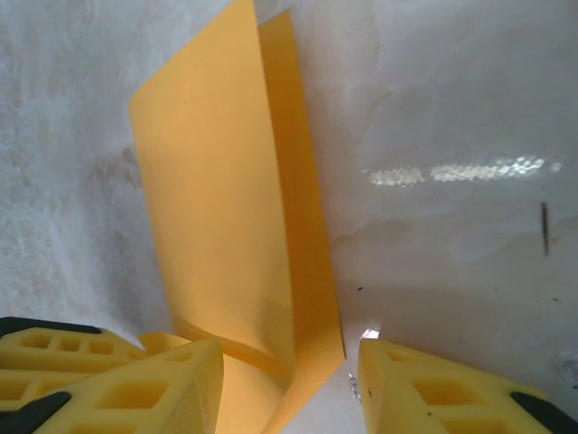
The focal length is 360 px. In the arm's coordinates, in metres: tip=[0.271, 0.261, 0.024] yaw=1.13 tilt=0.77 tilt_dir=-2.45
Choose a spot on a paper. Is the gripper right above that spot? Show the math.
Paper: pixel (223, 142)
Where the gripper would land: (315, 340)
Offset right in the picture ≈ -0.032 m
Offset up in the picture ≈ 0.057 m
Picture right, in the arm's axes = (cos(yaw), sin(yaw)) = (cos(1.13), sin(1.13)) = (0.427, 0.904)
Picture up, in the arm's axes = (-sin(yaw), cos(yaw)) = (-0.904, 0.427)
Move = offset right × picture right + offset up × picture up = -0.032 × (0.427, 0.904) + 0.057 × (-0.904, 0.427) = (-0.065, -0.005) m
Target = tip + move = (0.271, 0.261) + (-0.065, -0.005) = (0.206, 0.256) m
Length of the move = √((-0.065)² + (-0.005)²) = 0.065 m
Lined up (within 0.02 m)? 0.065 ≥ 0.02, so no
